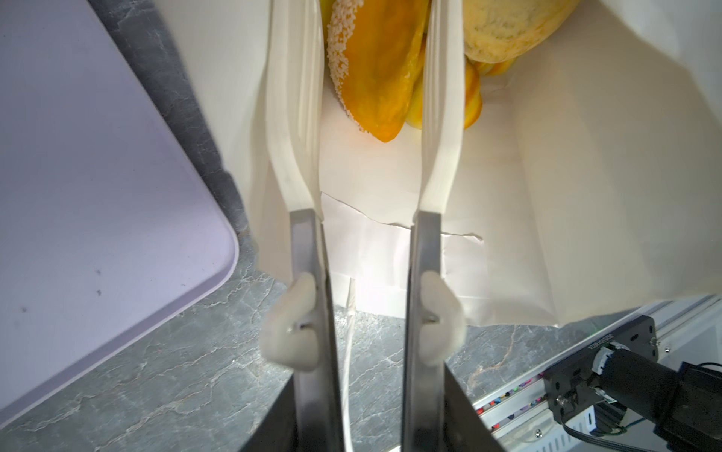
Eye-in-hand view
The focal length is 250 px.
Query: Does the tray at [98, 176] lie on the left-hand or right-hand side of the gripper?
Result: left
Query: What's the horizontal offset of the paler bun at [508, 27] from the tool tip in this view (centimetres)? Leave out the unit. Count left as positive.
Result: -8.1
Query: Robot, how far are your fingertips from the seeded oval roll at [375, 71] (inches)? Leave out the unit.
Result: 5.7
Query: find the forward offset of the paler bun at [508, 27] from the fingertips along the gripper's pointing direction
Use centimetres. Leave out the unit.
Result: 10.8
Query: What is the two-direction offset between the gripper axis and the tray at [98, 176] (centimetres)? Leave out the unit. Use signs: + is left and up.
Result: (20.1, 3.1)
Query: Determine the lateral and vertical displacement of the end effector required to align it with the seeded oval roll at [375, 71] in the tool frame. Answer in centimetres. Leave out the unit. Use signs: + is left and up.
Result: (-0.8, 9.5)
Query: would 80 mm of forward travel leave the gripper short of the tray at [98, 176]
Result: Yes
